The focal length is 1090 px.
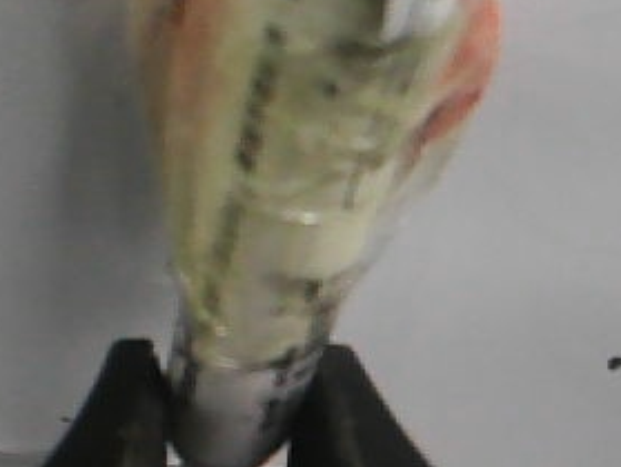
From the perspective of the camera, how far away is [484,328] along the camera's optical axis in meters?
0.159

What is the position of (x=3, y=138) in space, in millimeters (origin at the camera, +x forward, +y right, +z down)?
(120, -34, -10)

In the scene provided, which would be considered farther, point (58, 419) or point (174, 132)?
point (58, 419)

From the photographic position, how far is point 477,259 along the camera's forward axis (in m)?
0.148

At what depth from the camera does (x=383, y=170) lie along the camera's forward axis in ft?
0.376

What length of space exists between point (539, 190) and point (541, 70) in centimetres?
2.0

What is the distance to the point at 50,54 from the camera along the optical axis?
4.43 inches

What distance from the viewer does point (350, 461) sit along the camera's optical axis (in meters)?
0.091

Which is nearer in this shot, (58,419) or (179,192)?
(179,192)

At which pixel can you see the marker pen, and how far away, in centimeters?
(368, 23), 10.6 centimeters

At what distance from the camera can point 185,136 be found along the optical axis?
0.118 meters

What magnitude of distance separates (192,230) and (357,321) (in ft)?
0.135

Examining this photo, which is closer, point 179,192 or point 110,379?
point 110,379

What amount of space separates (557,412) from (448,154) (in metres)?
0.064

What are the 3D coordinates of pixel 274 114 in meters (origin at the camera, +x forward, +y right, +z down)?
(0.111, -0.004, -0.012)

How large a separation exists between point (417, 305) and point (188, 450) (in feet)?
0.158

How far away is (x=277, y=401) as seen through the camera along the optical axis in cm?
12.0

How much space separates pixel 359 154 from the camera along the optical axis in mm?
113
